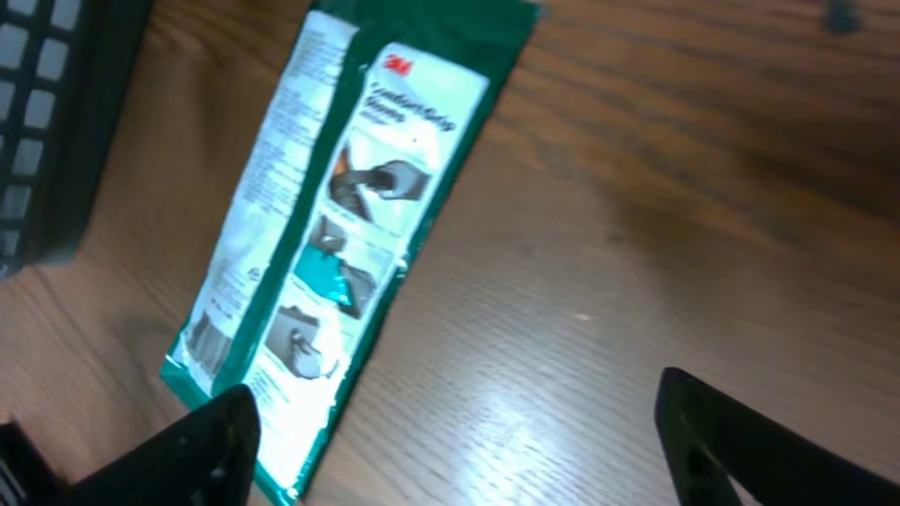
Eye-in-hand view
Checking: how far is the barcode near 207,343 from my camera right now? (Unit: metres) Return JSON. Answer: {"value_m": 0.286}
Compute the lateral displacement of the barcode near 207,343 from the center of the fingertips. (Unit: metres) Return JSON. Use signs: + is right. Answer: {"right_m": -0.151}
